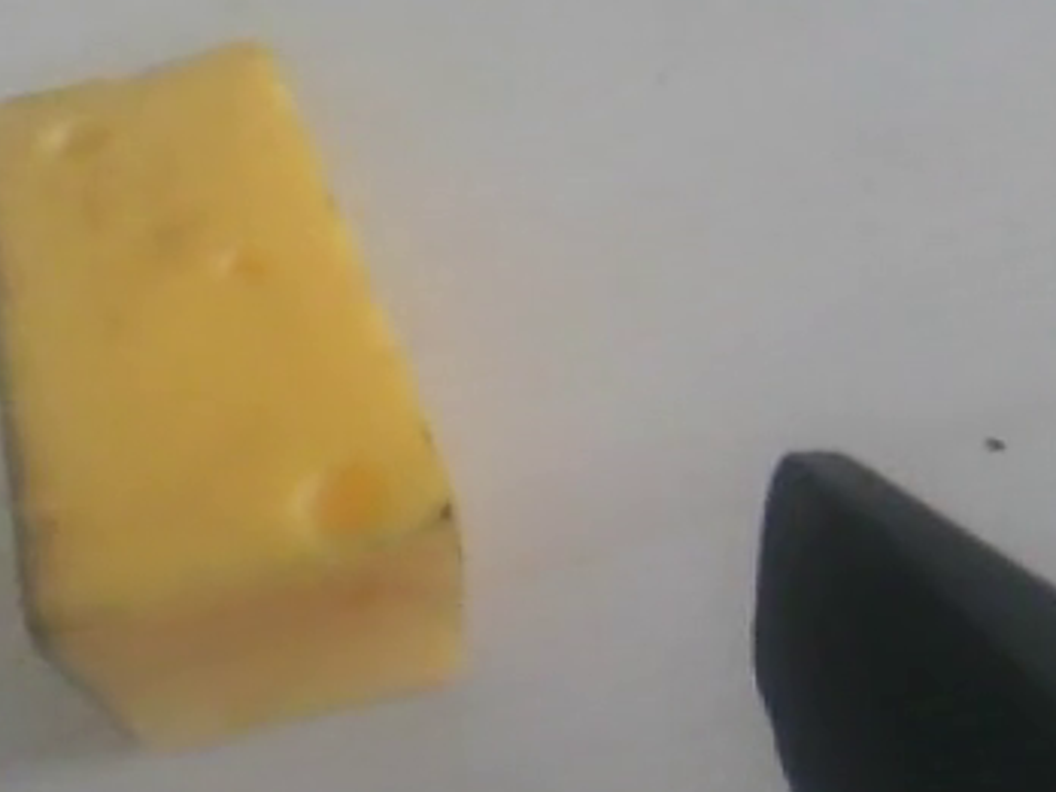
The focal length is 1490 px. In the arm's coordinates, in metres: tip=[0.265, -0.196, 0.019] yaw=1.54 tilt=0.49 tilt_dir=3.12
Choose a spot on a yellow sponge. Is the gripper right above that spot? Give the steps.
Yellow sponge: at (216, 399)
Spot straight below the gripper: (335, 669)
Gap right in the picture ≈ -0.011 m
Gap up in the picture ≈ 0.023 m
Picture right, in the arm's axes = (cos(yaw), sin(yaw)) = (cos(1.54), sin(1.54)) = (0.031, 1.000)
Picture up, in the arm's axes = (-sin(yaw), cos(yaw)) = (-1.000, 0.031)
Move = gap right × picture right + gap up × picture up = -0.011 × (0.031, 1.000) + 0.023 × (-1.000, 0.031) = (-0.023, -0.010) m
Goal = tip + move = (0.265, -0.196) + (-0.023, -0.010) = (0.242, -0.206) m
Distance to move = √((-0.023)² + (-0.010)²) = 0.025 m
Lined up (within 0.02 m)? 0.025 ≥ 0.02, so no
